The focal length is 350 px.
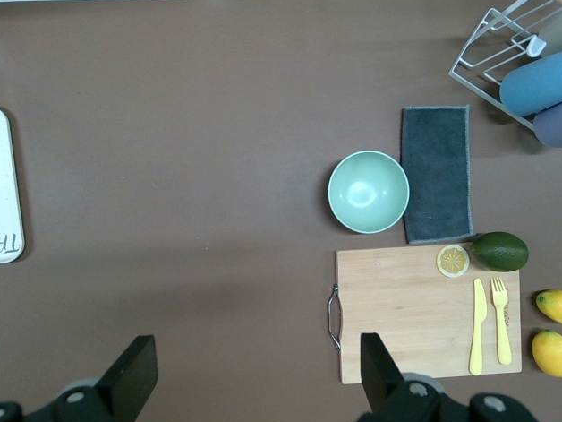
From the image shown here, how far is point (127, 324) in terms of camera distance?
1.954 ft

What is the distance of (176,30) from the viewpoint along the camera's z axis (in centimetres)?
58.9

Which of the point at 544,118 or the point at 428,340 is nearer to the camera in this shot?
the point at 544,118

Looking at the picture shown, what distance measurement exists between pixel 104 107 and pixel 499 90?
66.8cm

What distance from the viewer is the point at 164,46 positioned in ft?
1.930

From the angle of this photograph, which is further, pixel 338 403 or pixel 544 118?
pixel 338 403

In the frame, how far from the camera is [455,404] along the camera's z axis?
10.4cm

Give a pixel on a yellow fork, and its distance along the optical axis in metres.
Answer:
[500, 319], 0.611 metres

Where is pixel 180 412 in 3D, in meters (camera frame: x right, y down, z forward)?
(-0.177, 0.354, 0.602)

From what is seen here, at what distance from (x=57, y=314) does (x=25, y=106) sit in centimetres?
35.7

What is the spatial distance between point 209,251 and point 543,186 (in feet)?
2.007

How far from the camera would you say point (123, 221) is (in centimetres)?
59.2

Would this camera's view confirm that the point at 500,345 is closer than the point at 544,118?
No

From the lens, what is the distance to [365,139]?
0.607m

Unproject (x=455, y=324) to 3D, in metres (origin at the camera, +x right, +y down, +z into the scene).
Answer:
(0.310, 0.202, 0.610)

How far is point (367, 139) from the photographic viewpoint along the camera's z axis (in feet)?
1.993

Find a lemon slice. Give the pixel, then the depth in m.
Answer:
(453, 261), 0.605 m

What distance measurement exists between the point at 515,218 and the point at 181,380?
2.180 feet

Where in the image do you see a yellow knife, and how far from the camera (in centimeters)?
[479,326], 61.0 centimeters

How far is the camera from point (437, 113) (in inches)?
23.96
